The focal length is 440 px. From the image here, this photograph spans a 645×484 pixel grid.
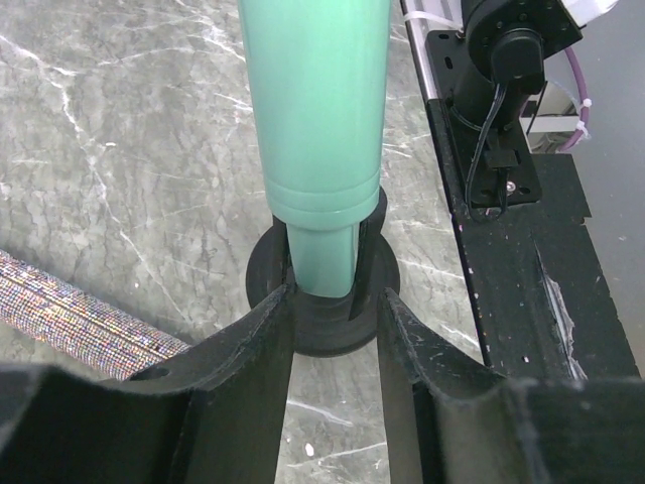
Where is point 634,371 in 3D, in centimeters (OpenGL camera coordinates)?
(23.7, -9.9, -31.1)

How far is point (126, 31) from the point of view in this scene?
16.84 inches

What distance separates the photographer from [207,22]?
43.7 cm

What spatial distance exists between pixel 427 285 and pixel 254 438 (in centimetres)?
26.8

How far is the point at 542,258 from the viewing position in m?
0.347

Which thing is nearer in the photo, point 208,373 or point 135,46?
point 208,373

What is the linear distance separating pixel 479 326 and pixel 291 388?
14.9 cm

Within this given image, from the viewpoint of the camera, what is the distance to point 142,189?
362 millimetres

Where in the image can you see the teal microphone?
(320, 121)

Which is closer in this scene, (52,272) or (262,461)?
(262,461)

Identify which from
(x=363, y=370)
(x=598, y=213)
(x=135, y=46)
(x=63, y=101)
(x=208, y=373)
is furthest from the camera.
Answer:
(x=135, y=46)

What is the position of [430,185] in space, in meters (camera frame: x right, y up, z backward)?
(0.095, 0.050, -0.375)

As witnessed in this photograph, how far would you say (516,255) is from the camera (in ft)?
1.142

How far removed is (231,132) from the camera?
387 mm

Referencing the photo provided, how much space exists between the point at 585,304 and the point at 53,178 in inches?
17.19

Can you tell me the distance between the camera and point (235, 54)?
1.388 feet

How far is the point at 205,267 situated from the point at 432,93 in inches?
10.43

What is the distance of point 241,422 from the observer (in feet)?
0.259
